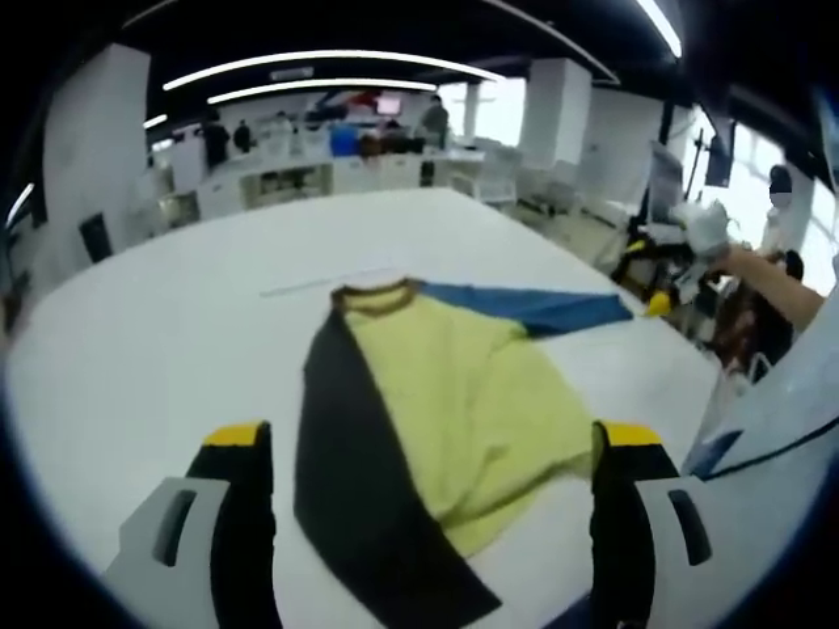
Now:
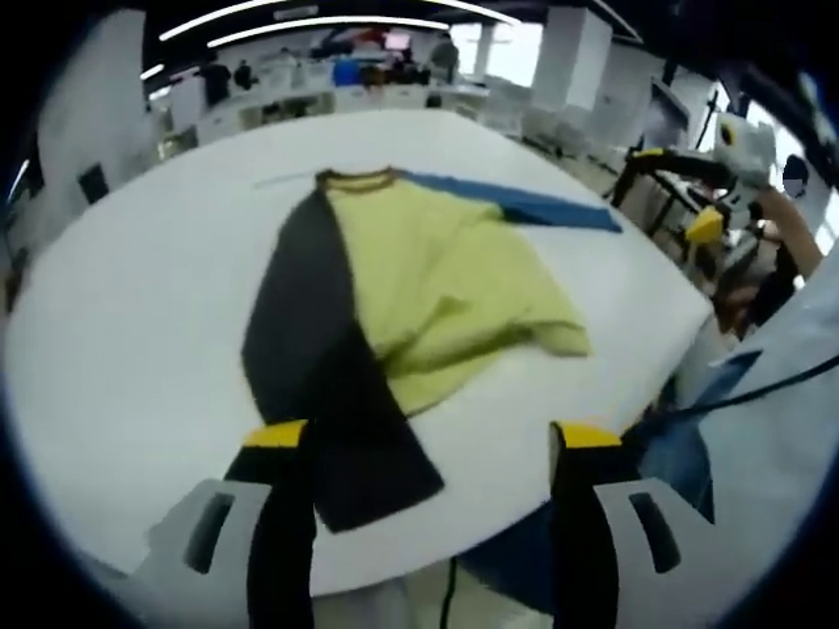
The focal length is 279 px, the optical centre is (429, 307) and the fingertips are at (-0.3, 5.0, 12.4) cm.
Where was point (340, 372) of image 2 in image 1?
[401, 535]
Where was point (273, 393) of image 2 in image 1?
[335, 547]
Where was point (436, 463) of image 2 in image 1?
[492, 588]
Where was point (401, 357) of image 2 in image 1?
[457, 512]
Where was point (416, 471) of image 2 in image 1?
[474, 597]
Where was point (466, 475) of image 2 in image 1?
[520, 593]
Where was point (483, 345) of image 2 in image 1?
[528, 485]
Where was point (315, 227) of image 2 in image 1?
[341, 365]
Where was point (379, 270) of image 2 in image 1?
[417, 416]
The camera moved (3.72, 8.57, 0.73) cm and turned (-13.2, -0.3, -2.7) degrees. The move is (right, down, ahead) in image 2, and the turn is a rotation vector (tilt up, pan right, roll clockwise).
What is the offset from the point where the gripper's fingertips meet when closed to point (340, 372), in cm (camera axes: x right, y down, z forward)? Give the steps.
Match in image 1: (401, 535)
Lens distortion: too large to triangulate
Depth by eye ≈ 18.0 cm
Right of the camera ≈ -6.1 cm
Down from the camera ≈ 4.5 cm
Offset = (right, down, depth) - fingertips = (-6.1, 4.5, 18.0) - (-0.3, 5.0, 12.4) = (-5.8, -0.5, 5.6) cm
If I closed now, would that point be between the fingertips? no
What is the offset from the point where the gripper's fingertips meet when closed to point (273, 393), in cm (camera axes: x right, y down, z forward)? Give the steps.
Match in image 1: (335, 547)
Lens distortion: too large to triangulate
Depth by eye ≈ 17.5 cm
Right of the camera ≈ -11.5 cm
Down from the camera ≈ 6.4 cm
Offset = (right, down, depth) - fingertips = (-11.5, 6.4, 17.5) - (-0.3, 5.0, 12.4) = (-11.2, 1.4, 5.1) cm
If I closed now, would that point be between the fingertips? no
